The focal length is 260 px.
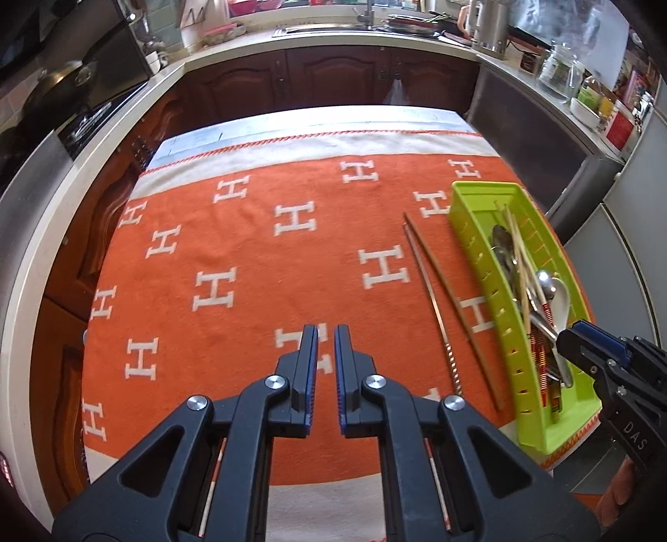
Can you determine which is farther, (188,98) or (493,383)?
(188,98)

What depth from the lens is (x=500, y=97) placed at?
62.3 cm

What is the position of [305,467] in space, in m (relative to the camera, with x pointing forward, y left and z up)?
(0.157, 0.017, -0.166)

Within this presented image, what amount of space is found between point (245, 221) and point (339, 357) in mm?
234

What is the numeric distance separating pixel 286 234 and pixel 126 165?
1.457 ft

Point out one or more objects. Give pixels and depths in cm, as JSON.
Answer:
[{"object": "worktop", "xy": [292, 121], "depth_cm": 42.4}, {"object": "orange cloth", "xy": [234, 259], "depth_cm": 26.4}]

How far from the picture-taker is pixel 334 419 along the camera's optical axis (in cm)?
18.1

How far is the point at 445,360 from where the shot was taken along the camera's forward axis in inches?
7.94

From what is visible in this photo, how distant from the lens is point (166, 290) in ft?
0.80

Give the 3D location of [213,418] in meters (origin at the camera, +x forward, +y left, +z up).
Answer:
(0.065, 0.036, -0.050)

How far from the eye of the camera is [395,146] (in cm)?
36.9

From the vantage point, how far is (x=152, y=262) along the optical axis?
0.26 metres

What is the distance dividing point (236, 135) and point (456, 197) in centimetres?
38.3

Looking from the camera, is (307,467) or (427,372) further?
(427,372)

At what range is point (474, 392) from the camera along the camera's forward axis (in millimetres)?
182

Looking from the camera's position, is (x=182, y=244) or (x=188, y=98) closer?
(x=182, y=244)

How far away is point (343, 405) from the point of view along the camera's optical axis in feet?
0.25

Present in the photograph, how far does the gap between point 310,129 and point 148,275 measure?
340 mm
